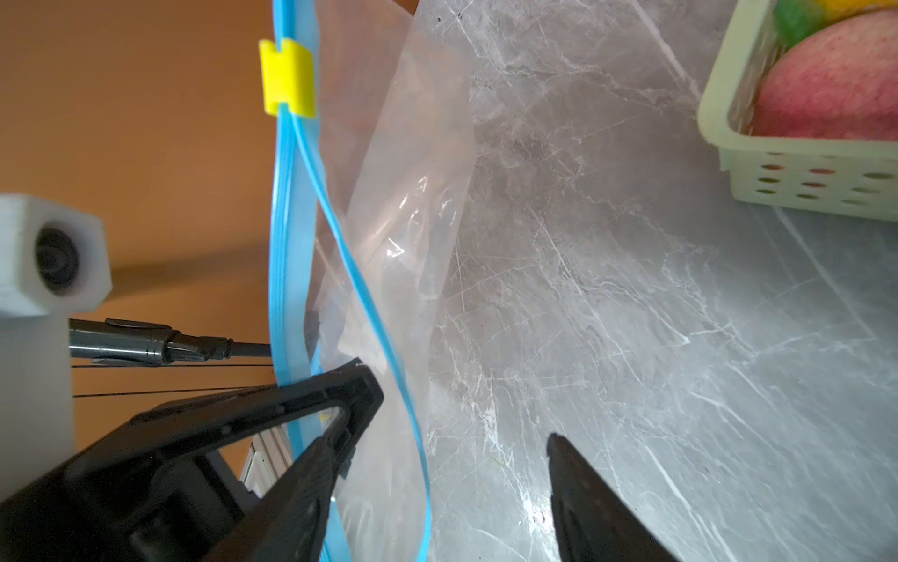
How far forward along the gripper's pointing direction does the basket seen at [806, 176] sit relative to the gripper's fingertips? 3.2 in.
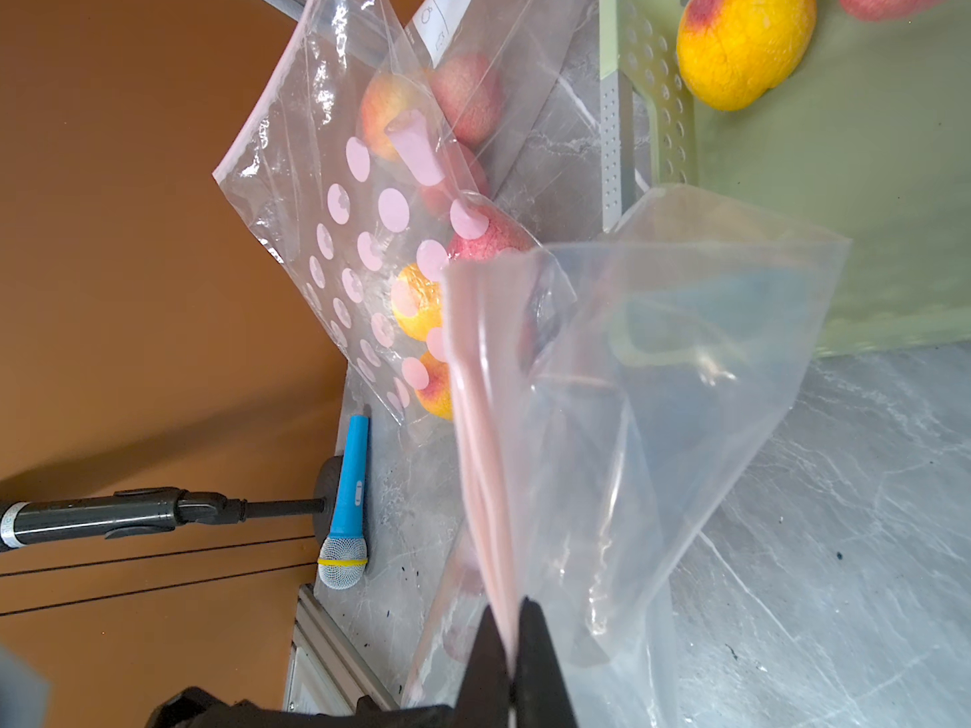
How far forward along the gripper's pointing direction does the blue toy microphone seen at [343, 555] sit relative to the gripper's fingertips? 11.2 in.
